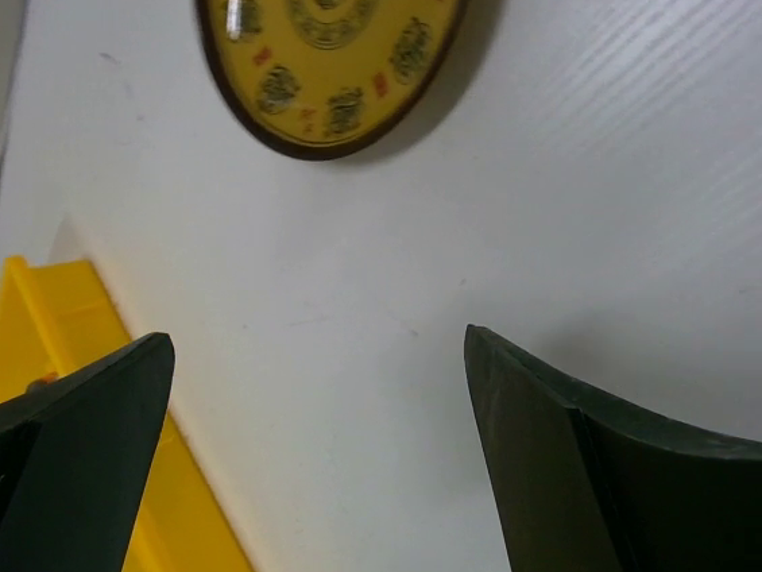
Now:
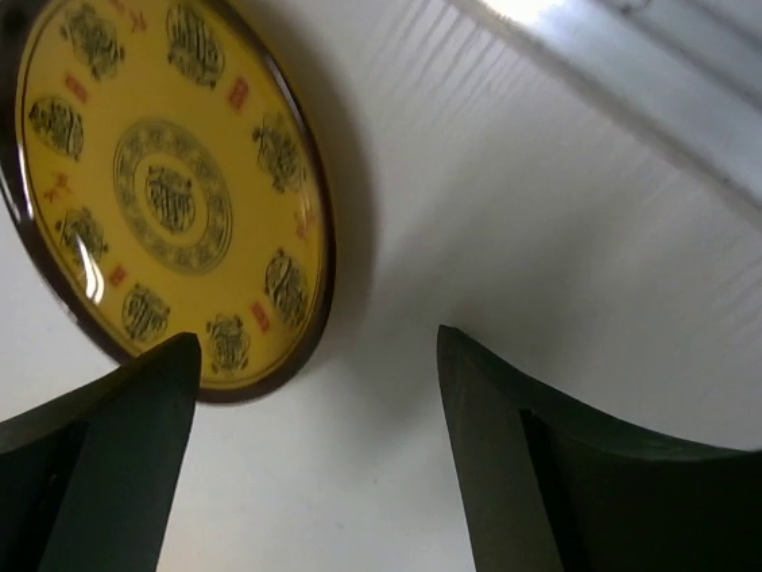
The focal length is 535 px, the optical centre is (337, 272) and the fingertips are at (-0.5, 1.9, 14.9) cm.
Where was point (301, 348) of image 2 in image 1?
[410, 98]
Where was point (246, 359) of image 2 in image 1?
[357, 123]
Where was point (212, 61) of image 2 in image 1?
out of view
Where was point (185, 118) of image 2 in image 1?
out of view
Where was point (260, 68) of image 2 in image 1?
out of view
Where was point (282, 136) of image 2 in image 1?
out of view
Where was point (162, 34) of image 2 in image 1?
out of view
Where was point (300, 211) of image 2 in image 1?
out of view
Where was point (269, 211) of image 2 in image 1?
out of view
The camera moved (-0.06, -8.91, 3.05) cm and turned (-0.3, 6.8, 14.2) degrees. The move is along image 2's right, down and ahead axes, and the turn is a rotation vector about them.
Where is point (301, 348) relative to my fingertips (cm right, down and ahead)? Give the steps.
Match in image 1: (410, 98)
Lens distortion: small
Corrected for the turn = (410, 98) rotated by (0.3, -6.8, -14.2) degrees = (302, 91)
Disparity in y = 91 - 348 = -257 px
Pixels from centre = 91 - 272 = -181 px
Depth = (focal length · move down - pixels from centre · move ahead) / disparity = (535 · (-8.91) - (-181) · 3.05) / (-257) = (-4766.85 - (-552.05)) / (-257) = -4214.8 / (-257) = 16.4 cm
Right of the camera = (x - centre x) · depth / focal length = (301 - 337) · 16.4 / 535 = -1.1 cm
Down from the camera = (y - centre y) · depth / focal length = (348 - 272) · 16.4 / 535 = 2.3 cm
Offset = (right, down, depth) - fingertips = (-1.1, 2.3, 16.4) - (-0.5, 1.9, 14.9) = (-0.6, 0.4, 1.5) cm
Between the fingers? maybe
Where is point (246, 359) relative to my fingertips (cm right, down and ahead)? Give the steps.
Match in image 1: (357, 123)
Lens distortion: small
Corrected for the turn = (357, 123) rotated by (0.3, -6.8, -14.2) degrees = (256, 127)
Disparity in y = 127 - 359 = -232 px
Pixels from centre = 127 - 272 = -145 px
Depth = (focal length · move down - pixels from centre · move ahead) / disparity = (535 · (-8.91) - (-145) · 3.05) / (-232) = (-4766.85 - (-442.25)) / (-232) = -4324.6 / (-232) = 18.6 cm
Right of the camera = (x - centre x) · depth / focal length = (246 - 337) · 18.6 / 535 = -3.2 cm
Down from the camera = (y - centre y) · depth / focal length = (359 - 272) · 18.6 / 535 = 3.0 cm
Offset = (right, down, depth) - fingertips = (-3.2, 3.0, 18.6) - (-0.5, 1.9, 14.9) = (-2.7, 1.1, 3.7) cm
Between the fingers? no
